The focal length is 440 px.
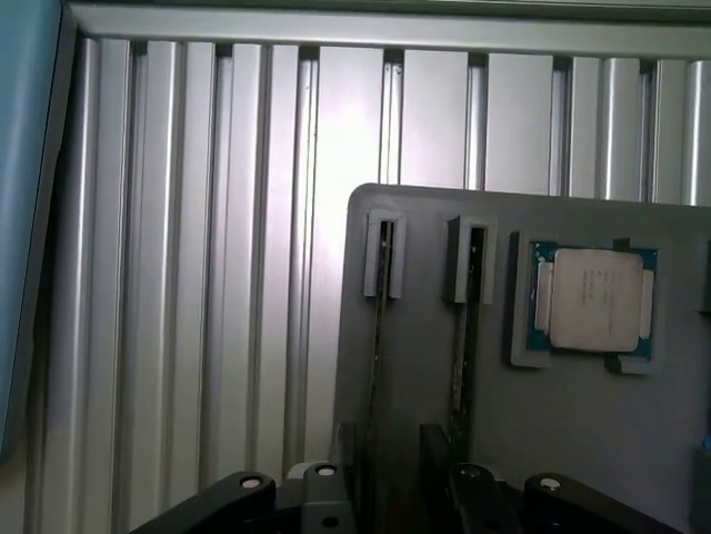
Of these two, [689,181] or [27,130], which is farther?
[689,181]

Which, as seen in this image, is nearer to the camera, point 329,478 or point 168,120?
point 329,478

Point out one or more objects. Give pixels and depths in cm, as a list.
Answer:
- holder (422, 367): 19.3 cm
- ram (382, 334): 19.3 cm
- square processor chip (593, 298): 18.0 cm

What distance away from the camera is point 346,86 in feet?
0.68

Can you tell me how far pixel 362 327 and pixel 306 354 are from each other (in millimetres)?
33

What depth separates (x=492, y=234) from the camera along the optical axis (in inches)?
6.78

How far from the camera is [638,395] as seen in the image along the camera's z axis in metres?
0.19

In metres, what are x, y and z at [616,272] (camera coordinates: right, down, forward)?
(0.109, 0.000, 0.180)

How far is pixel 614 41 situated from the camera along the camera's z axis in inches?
8.06

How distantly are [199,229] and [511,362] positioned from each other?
0.15 metres

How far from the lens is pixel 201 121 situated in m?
0.21

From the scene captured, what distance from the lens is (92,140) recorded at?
207 mm

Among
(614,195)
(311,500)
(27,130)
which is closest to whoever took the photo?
(311,500)

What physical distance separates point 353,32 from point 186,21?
0.264ft

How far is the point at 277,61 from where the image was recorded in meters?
0.21

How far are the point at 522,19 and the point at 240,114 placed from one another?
0.14m

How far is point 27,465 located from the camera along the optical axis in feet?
0.67

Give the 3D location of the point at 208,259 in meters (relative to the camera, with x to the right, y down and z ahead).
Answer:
(-0.069, -0.006, 0.207)
